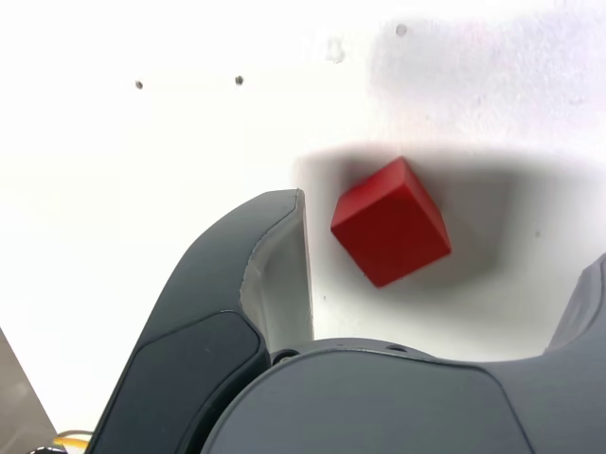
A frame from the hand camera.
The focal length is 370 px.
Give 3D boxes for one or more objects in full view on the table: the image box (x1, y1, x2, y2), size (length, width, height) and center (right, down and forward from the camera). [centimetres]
- red cube: [331, 158, 451, 287], [4.1, 4.1, 4.0], [4.3, -0.5, 18.0] cm

